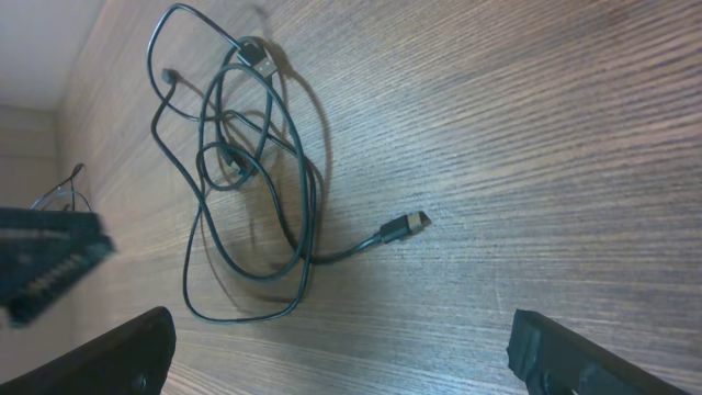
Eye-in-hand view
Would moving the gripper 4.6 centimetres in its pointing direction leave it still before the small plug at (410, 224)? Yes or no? Yes
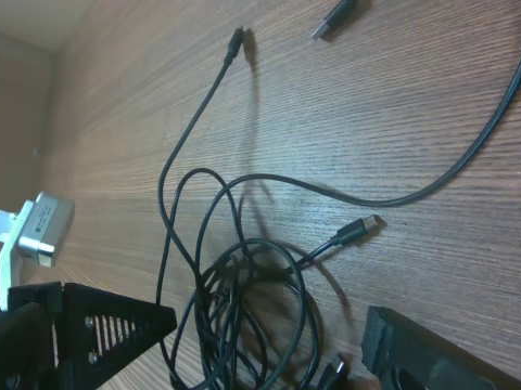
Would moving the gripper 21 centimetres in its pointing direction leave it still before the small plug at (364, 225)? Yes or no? No
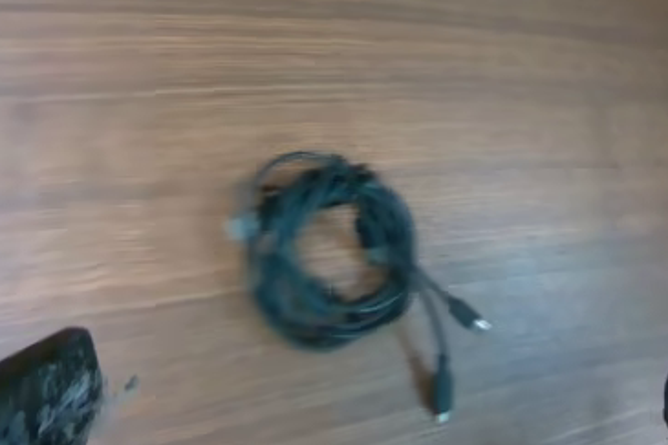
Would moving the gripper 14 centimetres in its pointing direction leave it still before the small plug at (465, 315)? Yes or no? Yes
